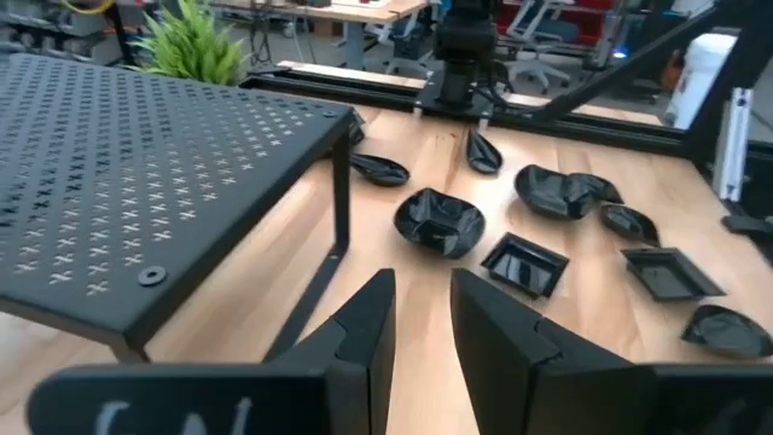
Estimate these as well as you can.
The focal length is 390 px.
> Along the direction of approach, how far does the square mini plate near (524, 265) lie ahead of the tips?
21.6 cm in the pointing direction.
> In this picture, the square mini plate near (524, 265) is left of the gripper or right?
I'm going with right.
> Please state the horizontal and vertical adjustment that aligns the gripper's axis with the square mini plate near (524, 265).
Move 10.9 cm to the right and 10.0 cm down.
